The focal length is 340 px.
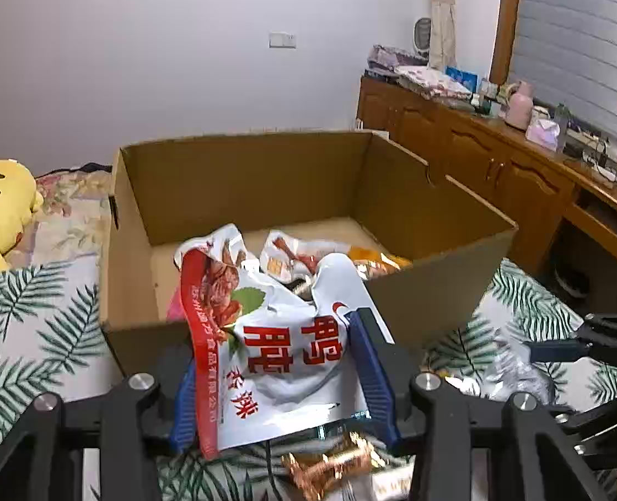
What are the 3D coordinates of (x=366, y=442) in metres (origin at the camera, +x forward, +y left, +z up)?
(0.216, -0.044, -0.141)

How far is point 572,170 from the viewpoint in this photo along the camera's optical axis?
100.8 centimetres

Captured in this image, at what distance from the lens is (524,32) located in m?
1.31

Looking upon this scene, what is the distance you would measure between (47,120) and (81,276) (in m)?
1.73

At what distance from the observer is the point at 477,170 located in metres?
1.43

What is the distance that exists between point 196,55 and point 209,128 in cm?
45.5

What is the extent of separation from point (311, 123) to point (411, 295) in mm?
2114

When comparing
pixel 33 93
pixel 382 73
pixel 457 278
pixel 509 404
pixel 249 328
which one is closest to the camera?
pixel 509 404

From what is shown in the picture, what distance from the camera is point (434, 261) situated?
0.655ft

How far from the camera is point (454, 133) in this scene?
1.50m

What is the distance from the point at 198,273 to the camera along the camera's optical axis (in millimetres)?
110

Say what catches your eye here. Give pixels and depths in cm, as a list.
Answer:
- white snack bag (279, 348): 11.1 cm
- open cardboard box (246, 183): 37.1 cm

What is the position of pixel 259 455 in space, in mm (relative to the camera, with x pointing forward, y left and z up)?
(200, 31, -141)

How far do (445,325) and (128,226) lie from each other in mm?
289

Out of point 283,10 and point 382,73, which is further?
point 382,73

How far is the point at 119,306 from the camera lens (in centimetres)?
15.6

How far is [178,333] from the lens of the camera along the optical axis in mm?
140

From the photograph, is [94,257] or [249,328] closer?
[249,328]
